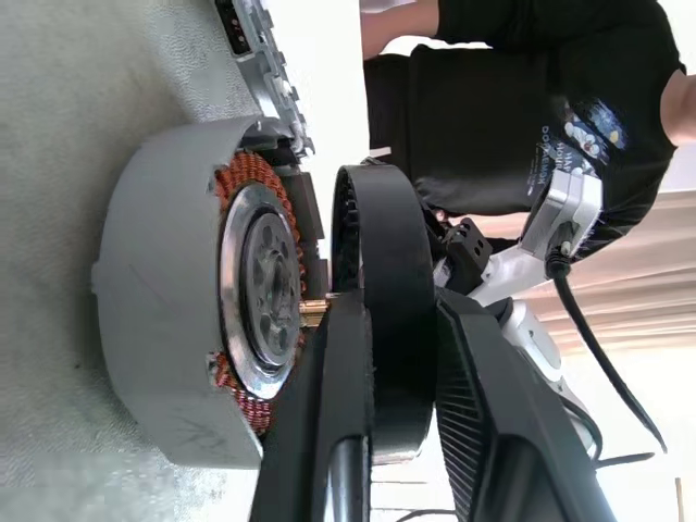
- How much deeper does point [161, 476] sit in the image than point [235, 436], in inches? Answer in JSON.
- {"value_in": 0.9}
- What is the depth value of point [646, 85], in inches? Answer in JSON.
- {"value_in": 30.9}
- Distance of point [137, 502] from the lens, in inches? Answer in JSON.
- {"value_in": 4.5}
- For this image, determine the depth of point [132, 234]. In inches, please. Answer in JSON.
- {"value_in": 3.6}
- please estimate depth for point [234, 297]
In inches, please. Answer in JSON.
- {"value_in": 4.0}
